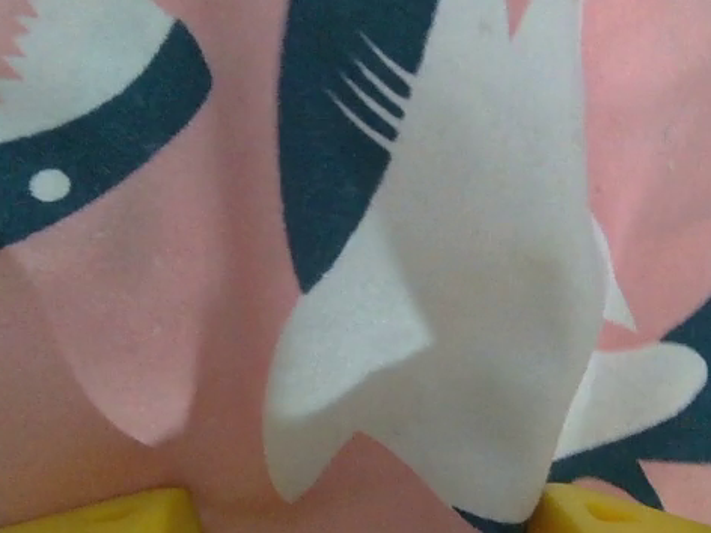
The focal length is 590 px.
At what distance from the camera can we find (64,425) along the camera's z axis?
0.235 ft

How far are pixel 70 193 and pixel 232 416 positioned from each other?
1.34 inches

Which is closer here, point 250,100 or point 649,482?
point 250,100

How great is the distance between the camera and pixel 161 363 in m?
0.073

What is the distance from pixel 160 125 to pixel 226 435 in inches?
1.57

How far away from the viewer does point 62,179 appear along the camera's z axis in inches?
2.70

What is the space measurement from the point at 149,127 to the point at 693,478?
0.104 m

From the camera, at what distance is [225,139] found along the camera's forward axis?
0.072m

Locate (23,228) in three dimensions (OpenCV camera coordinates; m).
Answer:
(-0.038, -0.004, 0.067)

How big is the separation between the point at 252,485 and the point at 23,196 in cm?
4.6

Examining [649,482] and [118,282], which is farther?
[649,482]

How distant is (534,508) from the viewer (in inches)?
3.38

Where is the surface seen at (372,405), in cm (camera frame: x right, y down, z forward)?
(0.2, 1.9, 8.0)

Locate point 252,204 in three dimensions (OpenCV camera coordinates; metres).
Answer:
(-0.013, -0.008, 0.073)

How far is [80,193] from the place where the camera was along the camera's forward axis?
2.72 inches

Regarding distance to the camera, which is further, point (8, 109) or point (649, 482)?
point (649, 482)

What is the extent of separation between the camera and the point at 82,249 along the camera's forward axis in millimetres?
69

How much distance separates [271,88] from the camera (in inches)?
2.79

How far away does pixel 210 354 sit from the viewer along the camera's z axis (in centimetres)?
7.5
